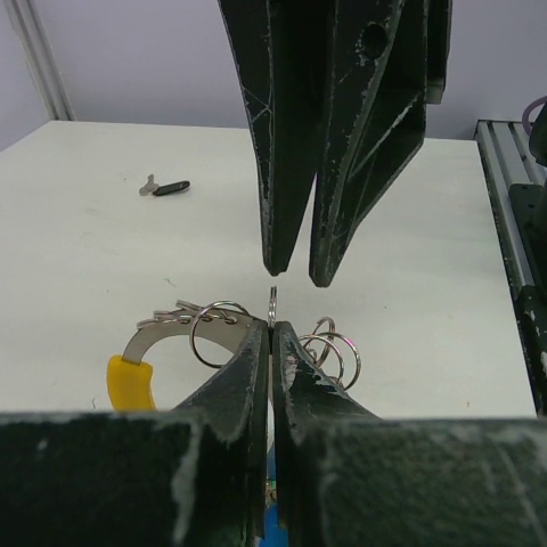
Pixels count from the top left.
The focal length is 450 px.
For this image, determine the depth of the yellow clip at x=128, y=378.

163 millimeters

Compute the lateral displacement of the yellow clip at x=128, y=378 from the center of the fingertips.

53 millimeters to the left

